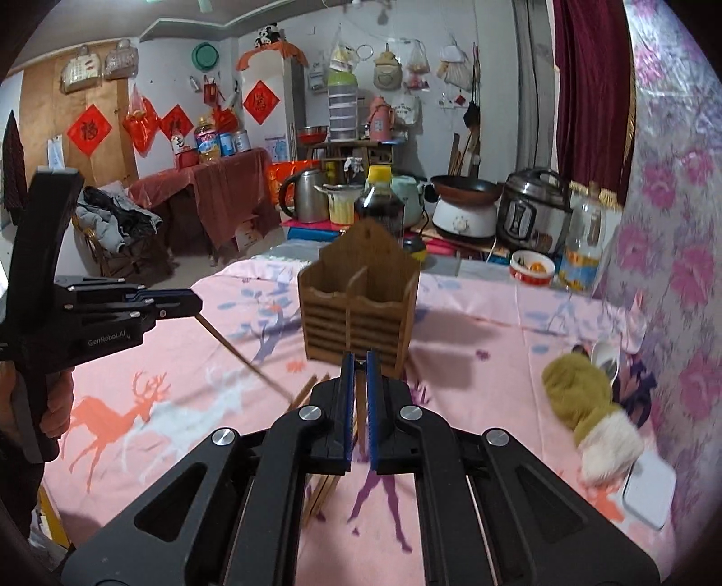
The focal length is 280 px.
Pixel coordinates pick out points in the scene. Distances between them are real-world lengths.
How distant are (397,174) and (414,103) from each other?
4.989 ft

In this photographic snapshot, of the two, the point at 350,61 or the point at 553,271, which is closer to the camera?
the point at 553,271

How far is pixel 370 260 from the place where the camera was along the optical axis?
36.7 centimetres

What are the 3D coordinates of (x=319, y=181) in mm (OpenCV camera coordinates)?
(-168, -428, 1047)

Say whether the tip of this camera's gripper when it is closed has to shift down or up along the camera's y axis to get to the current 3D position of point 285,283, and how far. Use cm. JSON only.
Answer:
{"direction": "up", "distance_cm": 4.7}

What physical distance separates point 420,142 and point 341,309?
2.259 metres

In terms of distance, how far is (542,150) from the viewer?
159.0 cm

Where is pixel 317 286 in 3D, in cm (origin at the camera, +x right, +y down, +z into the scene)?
(-5.9, -0.3, 37.7)

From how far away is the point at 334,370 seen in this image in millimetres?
379

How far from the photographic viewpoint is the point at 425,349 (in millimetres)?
410

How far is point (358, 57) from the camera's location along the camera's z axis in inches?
71.98

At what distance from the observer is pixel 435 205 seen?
988 millimetres

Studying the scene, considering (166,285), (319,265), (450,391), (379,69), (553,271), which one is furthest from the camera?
(379,69)

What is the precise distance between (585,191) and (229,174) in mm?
1992

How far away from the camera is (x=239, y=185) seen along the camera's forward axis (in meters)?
1.792

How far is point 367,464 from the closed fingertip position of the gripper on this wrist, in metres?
0.186

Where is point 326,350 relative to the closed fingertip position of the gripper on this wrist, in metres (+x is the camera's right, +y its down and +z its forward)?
(-0.049, 0.049, 0.251)

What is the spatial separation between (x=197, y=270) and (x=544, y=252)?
6.924 ft

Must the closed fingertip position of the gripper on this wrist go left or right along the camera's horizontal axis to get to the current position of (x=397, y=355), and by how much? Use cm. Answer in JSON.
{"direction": "right", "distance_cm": 4.5}

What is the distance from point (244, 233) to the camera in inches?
80.01

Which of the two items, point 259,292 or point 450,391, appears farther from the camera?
point 259,292

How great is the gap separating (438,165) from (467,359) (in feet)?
7.286

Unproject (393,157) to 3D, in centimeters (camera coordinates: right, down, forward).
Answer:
(25.0, -103.1, 200.0)

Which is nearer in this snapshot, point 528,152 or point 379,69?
point 528,152

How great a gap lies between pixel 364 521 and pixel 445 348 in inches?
11.10

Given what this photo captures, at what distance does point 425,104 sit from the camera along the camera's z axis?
1917 millimetres

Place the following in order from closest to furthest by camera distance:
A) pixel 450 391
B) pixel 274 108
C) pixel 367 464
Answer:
1. pixel 367 464
2. pixel 450 391
3. pixel 274 108
